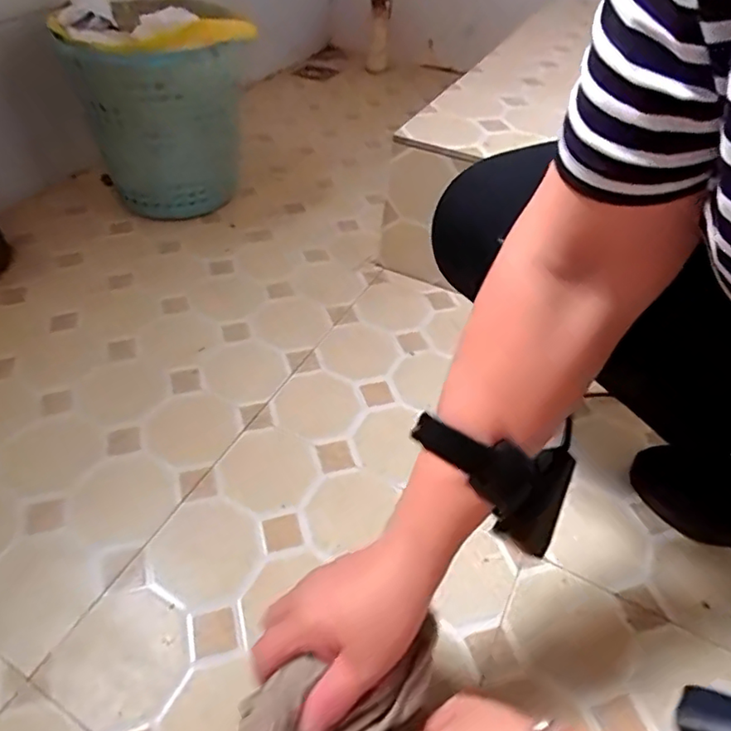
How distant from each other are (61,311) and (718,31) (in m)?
0.697

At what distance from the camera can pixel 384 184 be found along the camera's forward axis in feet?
3.201

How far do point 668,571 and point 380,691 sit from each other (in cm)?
30.8

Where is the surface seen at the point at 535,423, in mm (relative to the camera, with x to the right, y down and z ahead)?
(101, 34, 346)

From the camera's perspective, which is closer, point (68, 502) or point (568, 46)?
point (68, 502)

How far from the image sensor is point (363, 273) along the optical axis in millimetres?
801

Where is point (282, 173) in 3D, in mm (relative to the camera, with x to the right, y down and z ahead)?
(-150, -344, 986)

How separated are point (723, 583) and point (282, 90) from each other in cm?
121.1

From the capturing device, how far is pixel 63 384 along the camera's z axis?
60.4cm

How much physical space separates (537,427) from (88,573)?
395 millimetres

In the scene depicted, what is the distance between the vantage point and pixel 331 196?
947 mm

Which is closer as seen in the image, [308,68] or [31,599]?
[31,599]

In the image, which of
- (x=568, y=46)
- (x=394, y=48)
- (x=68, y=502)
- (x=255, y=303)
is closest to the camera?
(x=68, y=502)

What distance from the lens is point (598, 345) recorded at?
0.340 m

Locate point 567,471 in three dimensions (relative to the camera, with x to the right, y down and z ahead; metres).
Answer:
(0.132, 0.069, 0.385)

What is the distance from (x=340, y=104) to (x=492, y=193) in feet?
2.789

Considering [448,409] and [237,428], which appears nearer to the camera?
[448,409]

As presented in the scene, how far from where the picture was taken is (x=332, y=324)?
2.345ft

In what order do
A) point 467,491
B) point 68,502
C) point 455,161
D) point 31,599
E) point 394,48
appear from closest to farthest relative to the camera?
point 467,491 → point 31,599 → point 68,502 → point 455,161 → point 394,48

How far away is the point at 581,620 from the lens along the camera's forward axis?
0.492 m

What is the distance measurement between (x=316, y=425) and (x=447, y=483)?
278 millimetres

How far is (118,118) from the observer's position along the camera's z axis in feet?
2.398

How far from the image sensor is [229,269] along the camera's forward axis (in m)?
0.788
